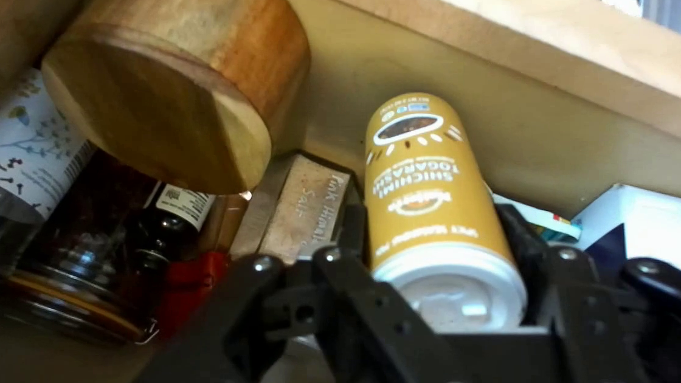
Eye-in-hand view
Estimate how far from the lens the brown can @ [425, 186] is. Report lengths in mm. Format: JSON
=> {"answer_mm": 152}
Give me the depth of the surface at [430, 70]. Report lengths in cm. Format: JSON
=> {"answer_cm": 20.2}
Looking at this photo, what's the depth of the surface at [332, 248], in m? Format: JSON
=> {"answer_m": 0.126}
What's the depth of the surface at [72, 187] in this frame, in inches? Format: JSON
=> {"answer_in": 11.6}
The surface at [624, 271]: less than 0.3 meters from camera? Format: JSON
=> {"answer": true}
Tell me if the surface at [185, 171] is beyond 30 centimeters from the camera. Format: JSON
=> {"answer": false}
